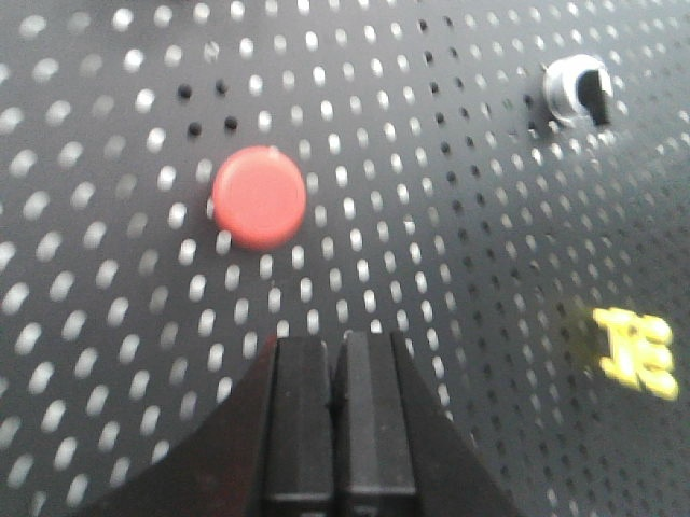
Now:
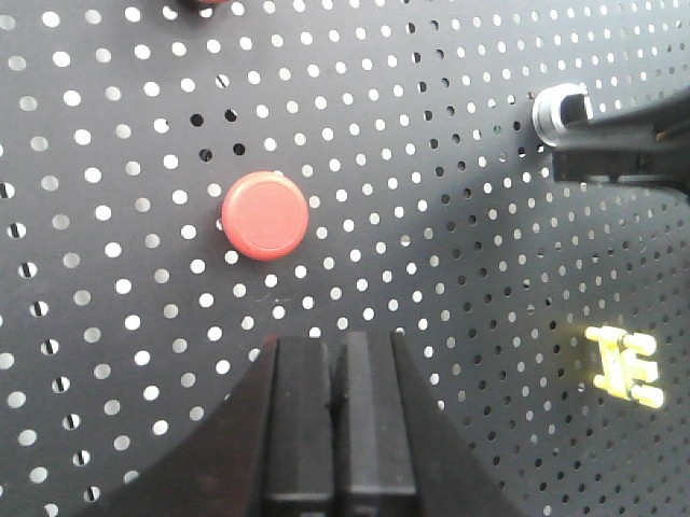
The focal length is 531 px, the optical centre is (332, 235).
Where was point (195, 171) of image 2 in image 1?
[184, 147]
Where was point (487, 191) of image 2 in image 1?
[496, 169]
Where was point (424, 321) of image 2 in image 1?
[427, 304]
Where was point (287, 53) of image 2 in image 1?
[282, 19]
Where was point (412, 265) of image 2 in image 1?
[415, 247]
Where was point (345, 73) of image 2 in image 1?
[346, 42]
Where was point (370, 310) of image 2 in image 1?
[370, 292]
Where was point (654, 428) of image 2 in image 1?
[661, 411]
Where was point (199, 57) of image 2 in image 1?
[187, 23]
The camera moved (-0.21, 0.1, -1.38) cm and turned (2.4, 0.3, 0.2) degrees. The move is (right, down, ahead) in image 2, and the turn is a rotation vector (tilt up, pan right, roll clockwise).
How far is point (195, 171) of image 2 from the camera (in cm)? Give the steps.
In image 1: (184, 147)
Lens distortion: small
Corrected for the turn = (184, 147) rotated by (-2.4, -0.3, -0.2) degrees = (182, 170)
Parallax in x = 182 − 195 = -13 px
Pixels from centre = 182 − 332 = -150 px
Depth = (focal length × move right − pixels from centre × move ahead) ÷ parallax = (531 × (-0.21) − (-150) × (-1.38)) ÷ (-13) = (-111.51 − 207) ÷ (-13) = -318.51 ÷ (-13) = 24.5 cm
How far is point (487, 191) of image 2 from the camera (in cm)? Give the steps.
In image 1: (496, 169)
Lens distortion: small
Corrected for the turn = (496, 169) rotated by (-2.4, -0.3, -0.2) degrees = (492, 191)
Parallax in x = 492 − 487 = 5 px, too small to triangulate
Estimated depth ≈ 32.6 cm
